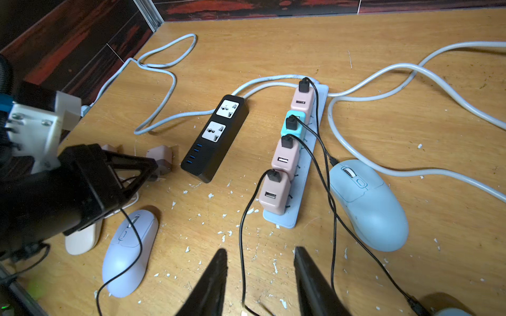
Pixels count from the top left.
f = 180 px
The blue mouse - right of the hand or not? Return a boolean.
True
